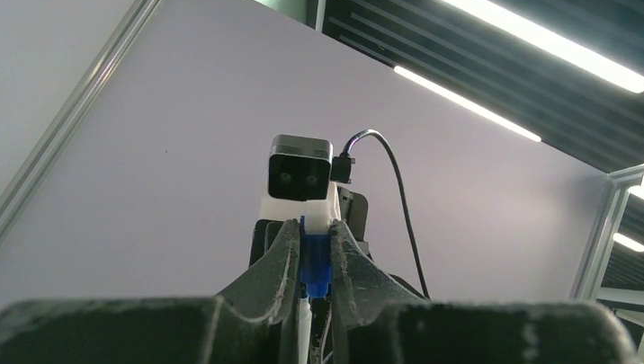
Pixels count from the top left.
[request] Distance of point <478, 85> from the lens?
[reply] In camera coordinates, point <478, 85> has a depth of 101.2 inches.
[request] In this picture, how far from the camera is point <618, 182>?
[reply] From the viewpoint of this photo, point <618, 182> is 30.7 inches away.
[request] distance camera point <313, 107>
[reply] The z-distance from the camera to point <313, 107> is 30.7 inches.
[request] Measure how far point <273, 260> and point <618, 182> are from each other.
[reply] As the crow flies, point <273, 260> to point <618, 182> is 36.0 inches.
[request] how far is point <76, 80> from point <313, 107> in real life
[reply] The actual distance between point <313, 107> and point <76, 80> is close to 17.7 inches.
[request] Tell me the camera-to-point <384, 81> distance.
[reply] Looking through the camera, point <384, 81> is about 31.7 inches away.
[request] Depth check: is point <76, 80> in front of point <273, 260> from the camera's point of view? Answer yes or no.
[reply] no
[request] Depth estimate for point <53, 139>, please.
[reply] Point <53, 139> sits 27.7 inches from the camera.
